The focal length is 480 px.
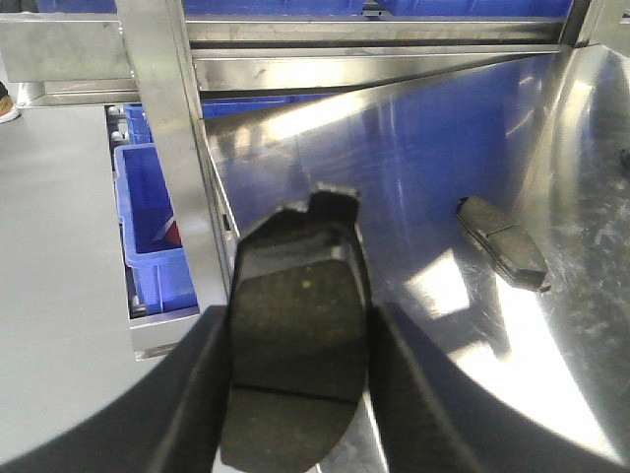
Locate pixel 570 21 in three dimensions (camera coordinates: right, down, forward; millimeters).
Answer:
(399, -291, 736)

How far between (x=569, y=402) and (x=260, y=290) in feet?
0.996

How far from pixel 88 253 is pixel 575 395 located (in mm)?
1453

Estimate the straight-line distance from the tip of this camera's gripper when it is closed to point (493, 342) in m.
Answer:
0.282

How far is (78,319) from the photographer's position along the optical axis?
1323 mm

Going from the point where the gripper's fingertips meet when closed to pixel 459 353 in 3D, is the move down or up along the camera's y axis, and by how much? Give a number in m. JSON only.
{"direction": "down", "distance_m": 0.069}

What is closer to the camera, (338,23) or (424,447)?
(424,447)

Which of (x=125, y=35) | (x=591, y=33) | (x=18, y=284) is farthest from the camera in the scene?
(x=18, y=284)

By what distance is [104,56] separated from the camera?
55.0cm

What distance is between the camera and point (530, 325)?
1.208 feet

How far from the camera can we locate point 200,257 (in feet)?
2.324

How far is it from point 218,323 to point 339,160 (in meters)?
0.443

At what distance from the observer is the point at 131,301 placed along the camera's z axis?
36.60 inches

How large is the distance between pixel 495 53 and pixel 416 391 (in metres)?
0.713

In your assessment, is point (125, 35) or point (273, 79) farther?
point (273, 79)

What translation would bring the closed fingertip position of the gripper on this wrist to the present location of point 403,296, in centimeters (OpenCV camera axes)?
(7.9, 3.5, 27.1)

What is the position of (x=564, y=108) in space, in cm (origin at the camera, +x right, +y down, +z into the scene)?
(32.1, -13.1, 60.6)

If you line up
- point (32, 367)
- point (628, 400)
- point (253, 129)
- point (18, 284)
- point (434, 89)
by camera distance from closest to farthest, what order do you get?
point (628, 400) → point (253, 129) → point (434, 89) → point (32, 367) → point (18, 284)

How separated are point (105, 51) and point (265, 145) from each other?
20.5 cm

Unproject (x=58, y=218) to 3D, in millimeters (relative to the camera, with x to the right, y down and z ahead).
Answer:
(-822, 11, 1637)

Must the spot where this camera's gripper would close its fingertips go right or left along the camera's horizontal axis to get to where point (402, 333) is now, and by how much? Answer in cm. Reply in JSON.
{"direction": "right", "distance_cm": 2.1}

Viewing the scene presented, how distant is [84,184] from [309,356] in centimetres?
185.5

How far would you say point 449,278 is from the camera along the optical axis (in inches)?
15.93

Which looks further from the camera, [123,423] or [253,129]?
[253,129]

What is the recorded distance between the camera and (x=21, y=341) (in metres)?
1.274

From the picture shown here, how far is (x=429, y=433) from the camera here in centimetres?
8.3

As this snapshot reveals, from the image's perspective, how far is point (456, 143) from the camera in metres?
0.552
